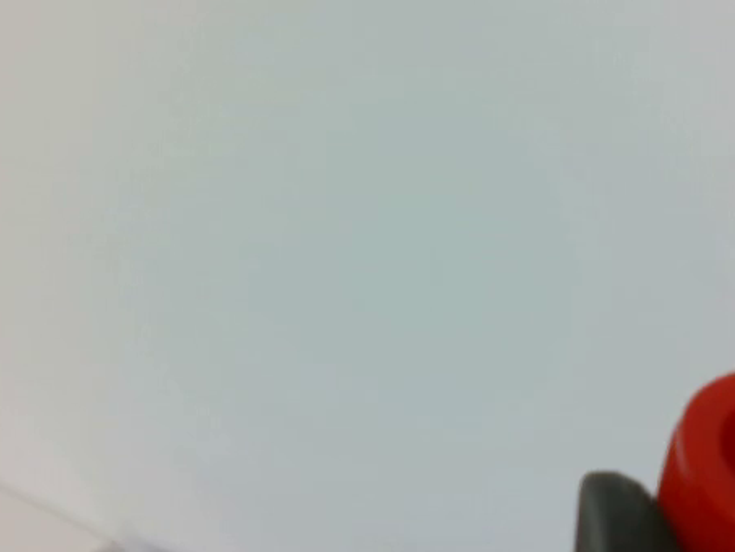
**How far are the point at (171, 245) and the point at (52, 2) from each other, in millimetres? Return JSON.**
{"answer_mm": 137}

**Going by depth from the camera, is the point at (171, 245) the nearer one relative to the point at (578, 367)? Return JSON.**
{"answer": false}

**Camera-to-point at (657, 242) range, in millimetres? Return JSON.**
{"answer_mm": 354}

**Determine the distance from the point at (395, 65) to the point at (618, 207). (in millimetres) Return JSON.**
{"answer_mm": 108}

